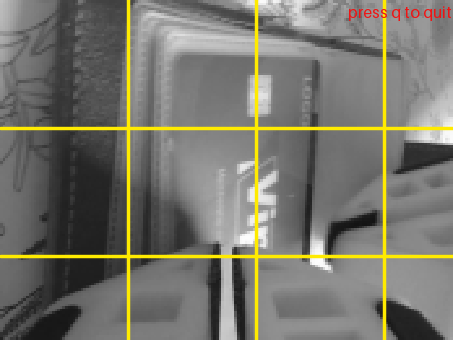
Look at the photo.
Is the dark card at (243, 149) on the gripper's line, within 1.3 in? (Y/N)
Y
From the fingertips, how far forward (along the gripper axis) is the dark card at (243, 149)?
0.8 in
